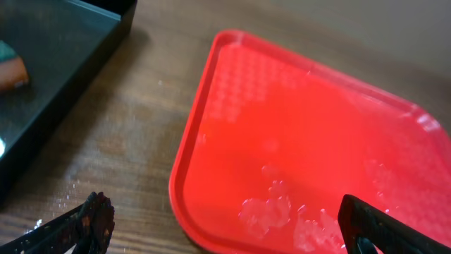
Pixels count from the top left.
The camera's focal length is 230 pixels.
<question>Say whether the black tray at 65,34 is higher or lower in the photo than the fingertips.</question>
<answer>higher</answer>
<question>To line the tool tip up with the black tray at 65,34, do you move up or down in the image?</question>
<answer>up</answer>
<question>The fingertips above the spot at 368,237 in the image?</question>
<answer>yes</answer>
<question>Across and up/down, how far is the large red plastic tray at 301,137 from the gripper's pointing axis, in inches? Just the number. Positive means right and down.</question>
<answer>+3.6, +2.3</answer>
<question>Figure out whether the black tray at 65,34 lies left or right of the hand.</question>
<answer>left</answer>
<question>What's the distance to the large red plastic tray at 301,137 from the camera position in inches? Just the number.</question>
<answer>10.8</answer>
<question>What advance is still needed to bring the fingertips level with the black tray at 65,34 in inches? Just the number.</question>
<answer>7.4</answer>
